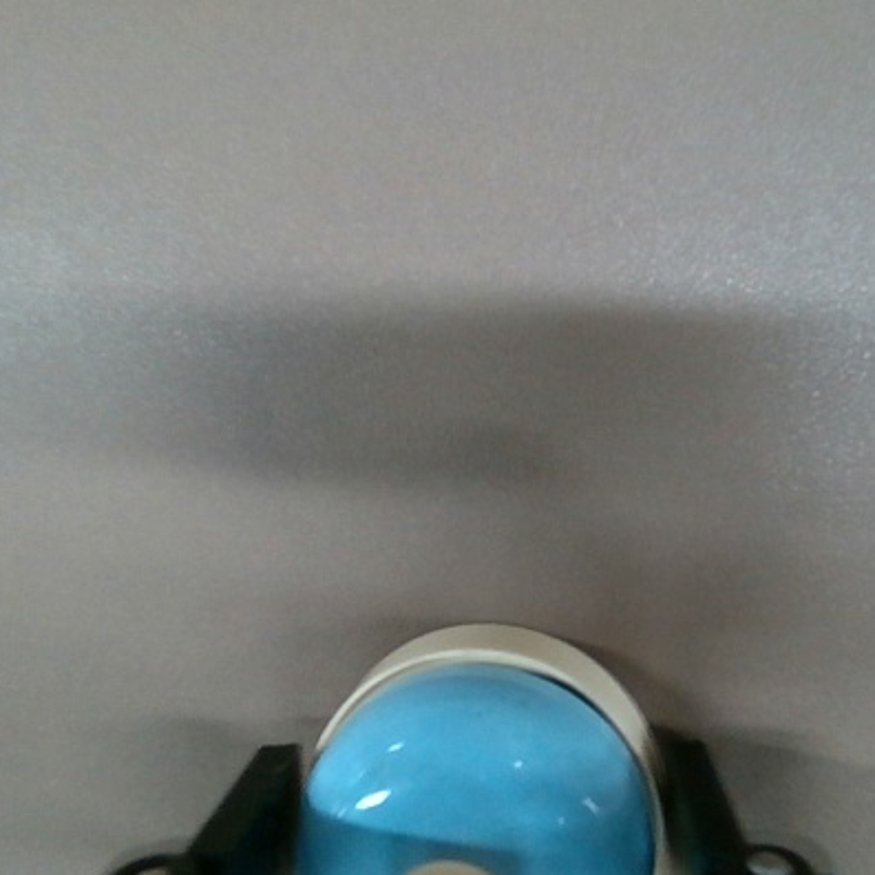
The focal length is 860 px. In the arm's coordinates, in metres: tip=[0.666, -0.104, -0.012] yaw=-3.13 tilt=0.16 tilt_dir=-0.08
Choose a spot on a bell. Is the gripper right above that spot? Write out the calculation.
Bell: at (491, 750)
Where the gripper would land: (481, 776)
Gap right in the picture ≈ 0.010 m
Gap up in the picture ≈ 0.022 m
Picture right, in the arm's axes = (cos(yaw), sin(yaw)) = (cos(-3.13), sin(-3.13)) = (-1.000, -0.012)
Picture up, in the arm's axes = (-sin(yaw), cos(yaw)) = (0.012, -1.000)
Move = gap right × picture right + gap up × picture up = 0.010 × (-1.000, -0.012) + 0.022 × (0.012, -1.000) = (-0.010, -0.022) m
Goal = tip + move = (0.666, -0.104) + (-0.010, -0.022) = (0.656, -0.126) m
Length of the move = √((-0.010)² + (-0.022)²) = 0.024 m
Lined up (within 0.02 m)? 0.024 ≥ 0.02, so no
